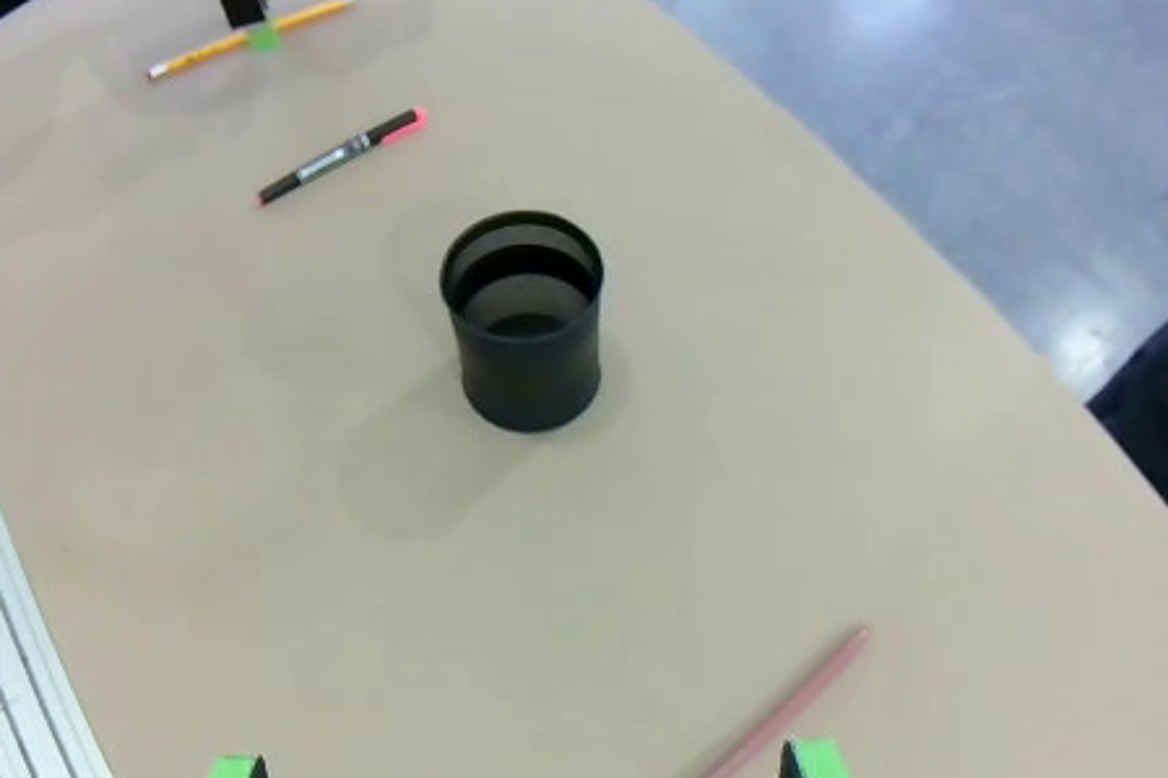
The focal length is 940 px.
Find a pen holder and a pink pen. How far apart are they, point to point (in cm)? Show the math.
Pen holder: pixel (524, 271), depth ≈ 50.8 cm
Pink pen: pixel (825, 675), depth ≈ 46.5 cm
Difference in the image plane ≈ 26.6 cm
Depth difference = 50.8 − 46.5 = 4.3 cm
Total distance = √(difference in the image plane² + depth difference²) = √(26.6² + 4.3²) = 26.9 cm
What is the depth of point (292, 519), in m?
0.527
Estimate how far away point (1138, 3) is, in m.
2.051
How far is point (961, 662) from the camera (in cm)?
46.7
